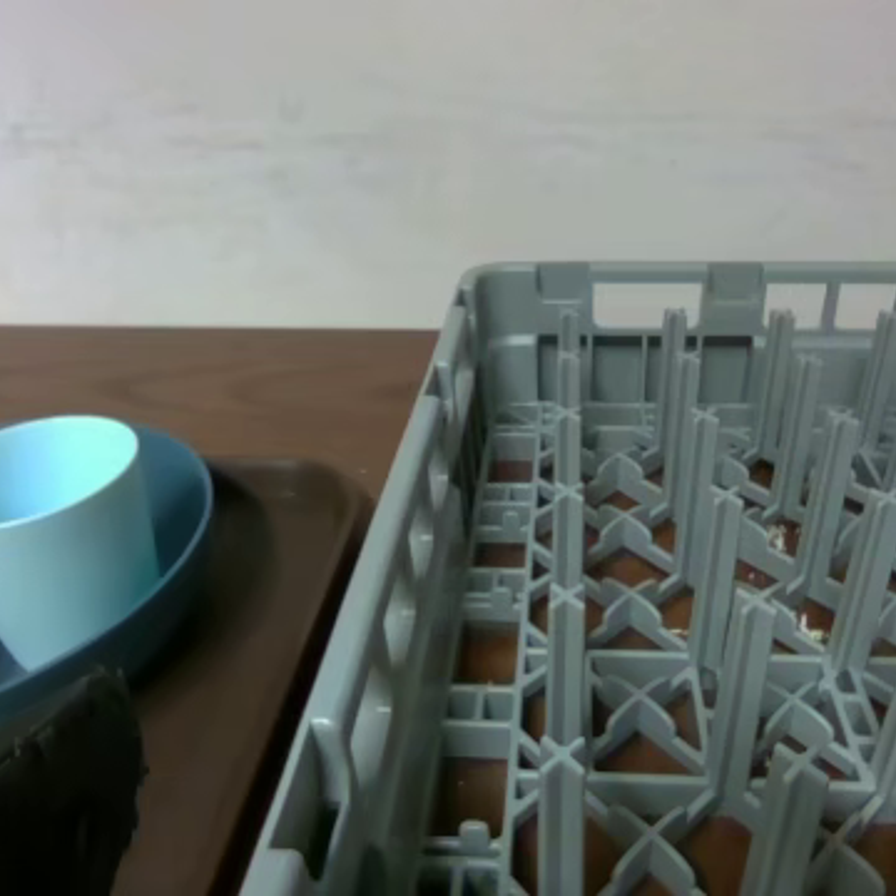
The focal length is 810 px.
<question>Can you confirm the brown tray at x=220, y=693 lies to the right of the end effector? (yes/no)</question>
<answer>No</answer>
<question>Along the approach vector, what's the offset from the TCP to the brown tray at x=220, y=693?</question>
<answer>Roughly 7.0 inches.</answer>
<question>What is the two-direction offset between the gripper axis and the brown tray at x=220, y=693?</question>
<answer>4.7 inches left and 5.9 inches down.</answer>
